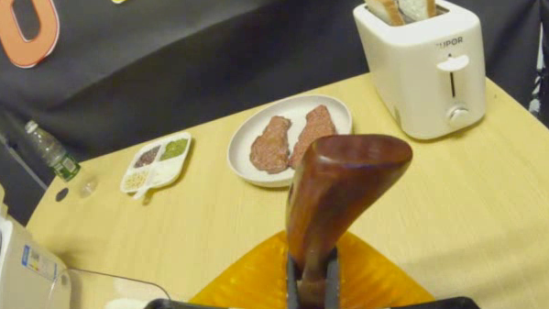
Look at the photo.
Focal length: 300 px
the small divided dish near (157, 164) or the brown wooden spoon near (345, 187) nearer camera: the brown wooden spoon
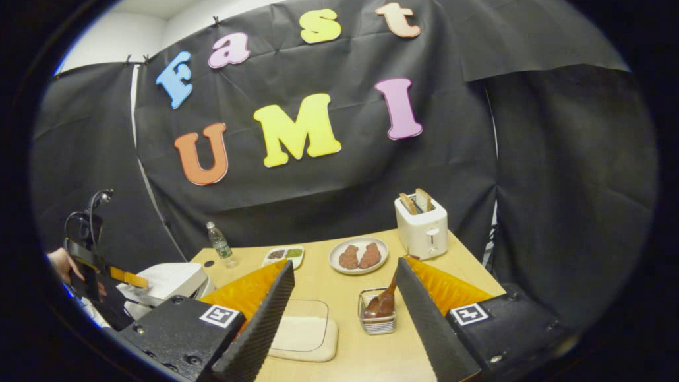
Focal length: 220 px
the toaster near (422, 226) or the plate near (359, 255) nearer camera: the toaster
